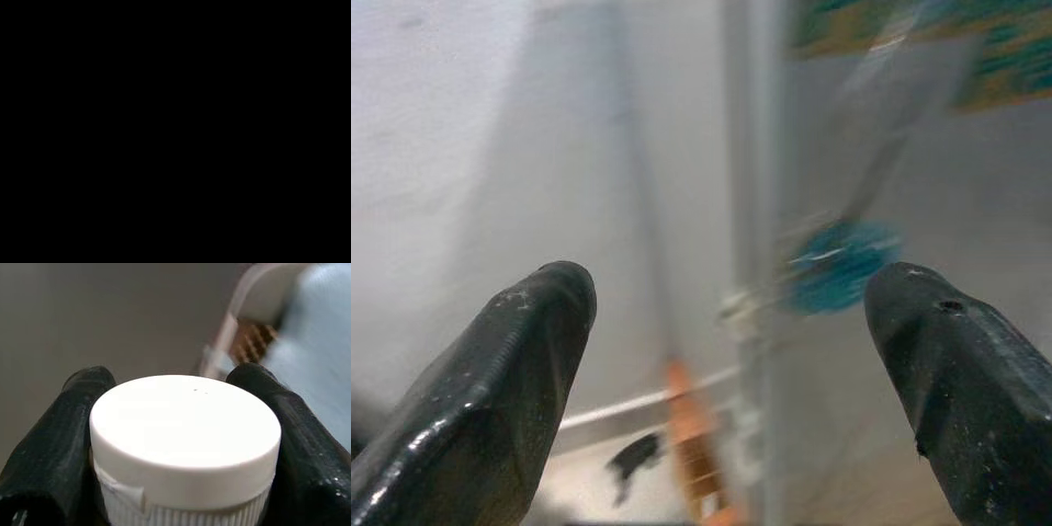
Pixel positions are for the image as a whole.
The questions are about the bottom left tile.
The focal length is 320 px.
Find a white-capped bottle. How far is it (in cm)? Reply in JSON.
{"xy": [186, 447], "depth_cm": 5.6}
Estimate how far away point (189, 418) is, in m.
0.063
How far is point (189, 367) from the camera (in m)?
0.442
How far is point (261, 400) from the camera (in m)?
0.077
